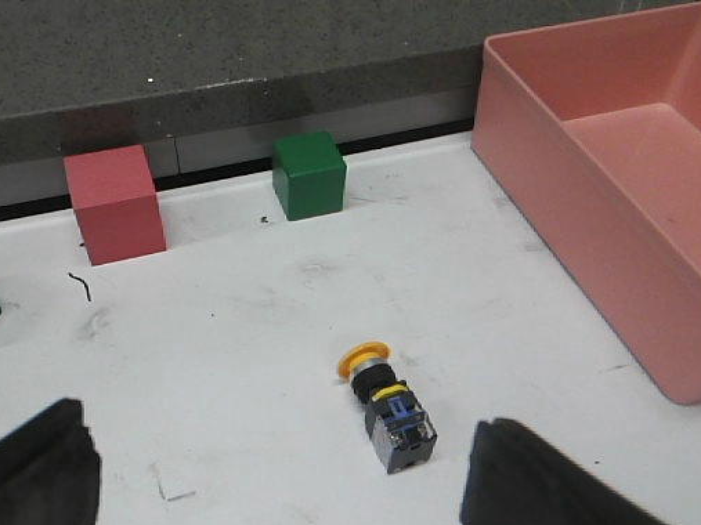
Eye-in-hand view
Q1. If a robot asked for the item further right, in the camera's view, chose wrongly, which did it take, the button at (387,405) or the red cube at (115,202)?
A1. The red cube

Q2. If this picture were rotated 180 degrees, would the red cube at (115,202) end up to the right or left of the green cube at (307,176)?
A2. Right

Q3. In photo terms, if a rope tied to the pink bin at (607,181) is pulled rightwards, does the pink bin at (607,181) move toward the centre or away from the centre?
A3. Away from the centre

